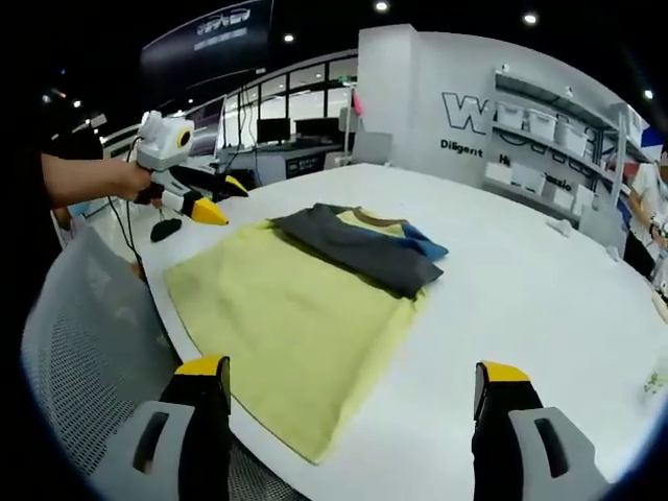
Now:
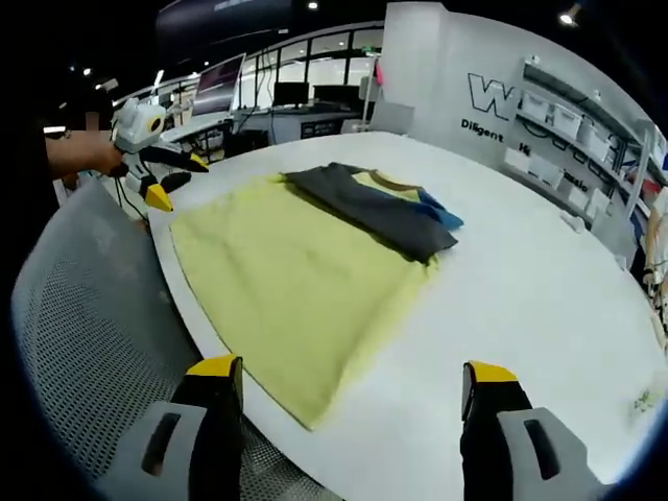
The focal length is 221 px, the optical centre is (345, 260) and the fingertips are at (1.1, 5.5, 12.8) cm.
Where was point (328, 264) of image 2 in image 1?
[318, 307]
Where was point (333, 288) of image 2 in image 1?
[325, 331]
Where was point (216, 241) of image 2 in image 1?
[209, 289]
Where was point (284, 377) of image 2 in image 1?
[286, 416]
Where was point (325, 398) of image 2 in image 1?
[326, 435]
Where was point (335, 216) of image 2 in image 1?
[322, 260]
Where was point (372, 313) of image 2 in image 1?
[364, 351]
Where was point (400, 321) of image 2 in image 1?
[392, 356]
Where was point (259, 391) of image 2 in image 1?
[265, 433]
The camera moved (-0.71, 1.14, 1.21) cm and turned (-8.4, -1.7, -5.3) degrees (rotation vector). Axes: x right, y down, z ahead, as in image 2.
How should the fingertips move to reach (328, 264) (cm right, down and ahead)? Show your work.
In image 1: (318, 307)
Lens distortion: small
Corrected for the turn = (318, 307) rotated by (8.4, 1.7, 5.3) degrees = (322, 272)
Parallax in y = 272 - 264 = 8 px, too small to triangulate
Depth ≈ 24.5 cm
Right of the camera = (x - centre x) × depth / focal length = (328 - 345) × 24.5 / 221 = -1.9 cm
Down from the camera = (y - centre y) × depth / focal length = (264 - 260) × 24.5 / 221 = 0.4 cm
From the fingertips = (right, down, depth) - fingertips = (-1.9, 0.4, 24.5) - (1.1, 5.5, 12.8) = (-3.0, -5.1, 11.7) cm
Between the fingers? no
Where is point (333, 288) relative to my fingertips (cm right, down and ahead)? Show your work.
In image 1: (325, 331)
Lens distortion: small
Corrected for the turn = (325, 331) rotated by (8.4, 1.7, 5.3) degrees = (327, 295)
Parallax in y = 295 - 288 = 7 px, too small to triangulate
Depth ≈ 22.1 cm
Right of the camera = (x - centre x) × depth / focal length = (333 - 345) × 22.1 / 221 = -1.2 cm
Down from the camera = (y - centre y) × depth / focal length = (288 - 260) × 22.1 / 221 = 2.8 cm
From the fingertips = (right, down, depth) - fingertips = (-1.2, 2.8, 22.1) - (1.1, 5.5, 12.8) = (-2.3, -2.7, 9.3) cm
Between the fingers? no
